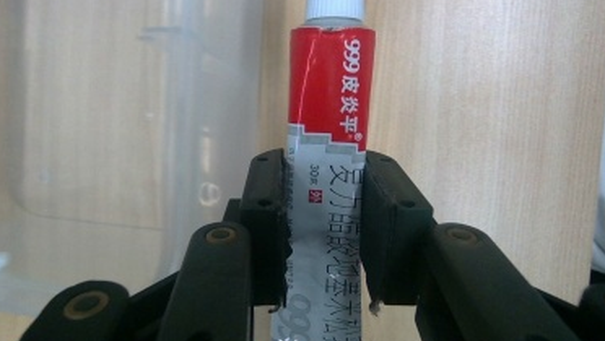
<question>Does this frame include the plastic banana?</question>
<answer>no</answer>
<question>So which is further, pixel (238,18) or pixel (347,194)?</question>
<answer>pixel (238,18)</answer>
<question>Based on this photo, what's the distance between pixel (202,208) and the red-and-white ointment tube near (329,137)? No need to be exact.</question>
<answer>That's roughly 147 mm.</answer>
